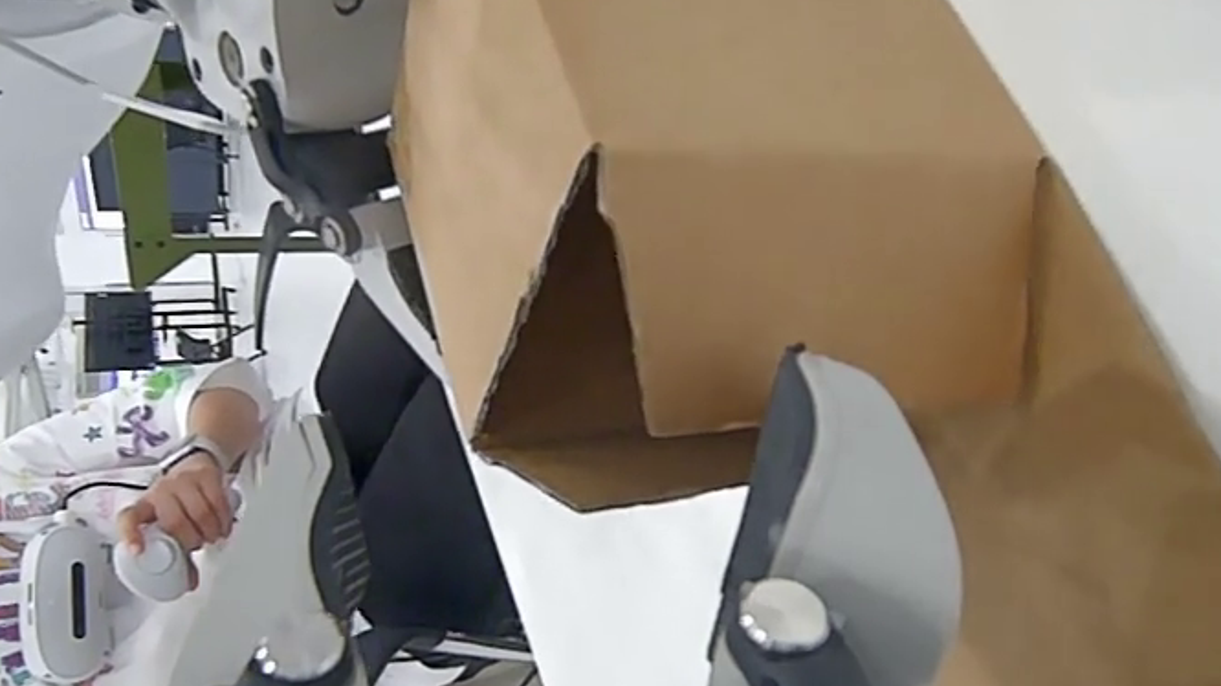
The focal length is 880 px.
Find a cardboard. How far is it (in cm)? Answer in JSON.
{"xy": [703, 127], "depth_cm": 11.2}
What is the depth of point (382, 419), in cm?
83.6
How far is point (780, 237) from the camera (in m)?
0.118
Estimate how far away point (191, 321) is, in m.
4.693
